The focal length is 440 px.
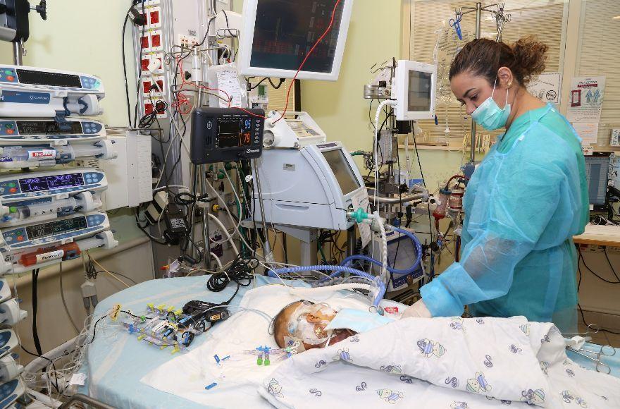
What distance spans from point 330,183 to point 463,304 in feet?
3.61

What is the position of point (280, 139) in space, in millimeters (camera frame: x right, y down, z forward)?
(-163, -360, 2439)

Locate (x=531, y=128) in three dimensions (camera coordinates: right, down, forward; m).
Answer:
(0.71, -0.24, 1.40)

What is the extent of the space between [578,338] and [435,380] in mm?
571

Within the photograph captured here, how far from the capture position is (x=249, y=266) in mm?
2182

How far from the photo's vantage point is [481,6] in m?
2.93

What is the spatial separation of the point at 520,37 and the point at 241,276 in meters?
3.01

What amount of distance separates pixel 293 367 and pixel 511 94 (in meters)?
1.19

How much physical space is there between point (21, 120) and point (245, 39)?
3.44 ft

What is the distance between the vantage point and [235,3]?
3693 millimetres

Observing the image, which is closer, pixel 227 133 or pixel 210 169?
pixel 227 133

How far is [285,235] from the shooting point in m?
3.95

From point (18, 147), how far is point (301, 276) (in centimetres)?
140

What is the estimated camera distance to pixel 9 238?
173 centimetres

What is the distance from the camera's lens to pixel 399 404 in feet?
3.83

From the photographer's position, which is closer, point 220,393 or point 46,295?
point 220,393

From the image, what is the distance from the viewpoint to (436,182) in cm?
395

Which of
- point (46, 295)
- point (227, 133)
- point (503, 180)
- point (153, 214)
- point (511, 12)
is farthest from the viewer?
point (511, 12)

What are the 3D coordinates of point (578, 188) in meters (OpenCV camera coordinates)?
(0.86, -0.05, 1.40)

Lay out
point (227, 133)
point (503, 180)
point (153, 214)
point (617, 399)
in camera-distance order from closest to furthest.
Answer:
point (617, 399) → point (503, 180) → point (227, 133) → point (153, 214)

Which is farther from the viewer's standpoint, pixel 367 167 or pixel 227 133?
pixel 367 167

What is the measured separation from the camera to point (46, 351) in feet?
7.93

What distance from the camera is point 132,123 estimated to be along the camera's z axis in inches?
113
